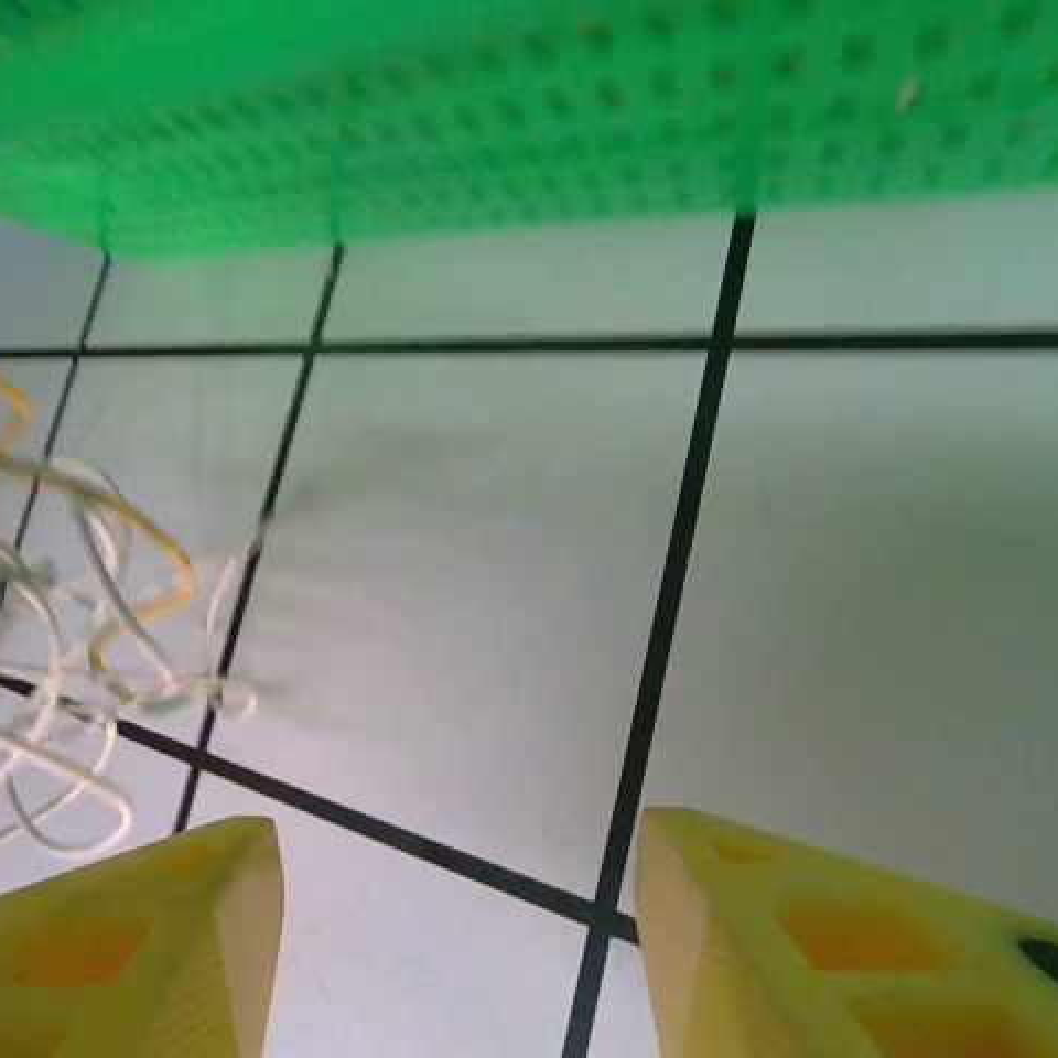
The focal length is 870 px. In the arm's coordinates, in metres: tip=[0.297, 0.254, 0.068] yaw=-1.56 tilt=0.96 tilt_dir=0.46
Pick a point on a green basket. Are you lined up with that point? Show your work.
Green basket: pixel (679, 82)
Spot straight below the gripper: (647, 861)
Error right in the image ≈ 0.034 m
Error up in the image ≈ 0.092 m
Image right, in the arm's axes = (cos(yaw), sin(yaw)) = (cos(-1.56), sin(-1.56)) = (0.011, -1.000)
Image up, in the arm's axes = (-sin(yaw), cos(yaw)) = (1.000, 0.011)
Move = error right · image right + error up · image up = 0.034 · (0.011, -1.000) + 0.092 · (1.000, 0.011) = (0.092, -0.033) m
Target = tip + move = (0.297, 0.254) + (0.092, -0.033) = (0.389, 0.221) m
Distance to move = √(0.092² + (-0.033)²) = 0.098 m
Lined up (within 0.02 m)? 0.098 ≥ 0.02, so no
